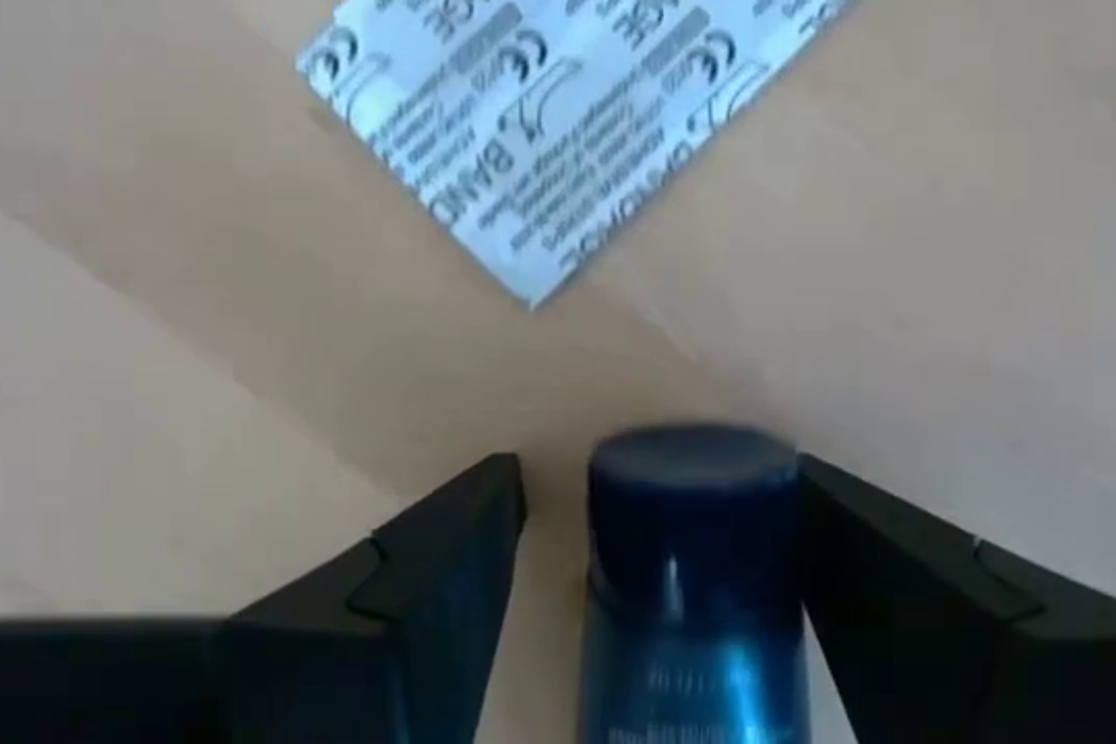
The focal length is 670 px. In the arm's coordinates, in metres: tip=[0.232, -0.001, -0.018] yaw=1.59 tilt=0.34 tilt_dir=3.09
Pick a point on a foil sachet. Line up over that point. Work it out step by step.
Foil sachet: pixel (546, 135)
Where the gripper would land: (658, 483)
Error right in the picture ~ -0.019 m
Error up in the picture ~ 0.055 m
Picture right, in the arm's axes = (cos(yaw), sin(yaw)) = (cos(1.59), sin(1.59)) = (-0.019, 1.000)
Picture up, in the arm's axes = (-sin(yaw), cos(yaw)) = (-1.000, -0.019)
Move = error right * picture right + error up * picture up = -0.019 * (-0.019, 1.000) + 0.055 * (-1.000, -0.019) = (-0.055, -0.020) m
Target = tip + move = (0.232, -0.001) + (-0.055, -0.020) = (0.177, -0.021) m
Distance to move = sqrt((-0.055)**2 + (-0.020)**2) = 0.059 m
Lined up already (within 0.02 m)? 0.059 >= 0.02, so no
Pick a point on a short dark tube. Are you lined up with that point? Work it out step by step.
Short dark tube: pixel (691, 569)
Where the gripper would land: (658, 483)
Error right in the picture ~ 0.002 m
Error up in the picture ~ -0.007 m
Picture right, in the arm's axes = (cos(yaw), sin(yaw)) = (cos(1.59), sin(1.59)) = (-0.019, 1.000)
Picture up, in the arm's axes = (-sin(yaw), cos(yaw)) = (-1.000, -0.019)
Move = error right * picture right + error up * picture up = 0.002 * (-0.019, 1.000) + (-0.007) * (-1.000, -0.019) = (0.007, 0.002) m
Target = tip + move = (0.232, -0.001) + (0.007, 0.002) = (0.239, 0.001) m
Distance to move = sqrt(0.007**2 + 0.002**2) = 0.007 m
Lined up (within 0.02 m)? 0.007 < 0.02, so yes
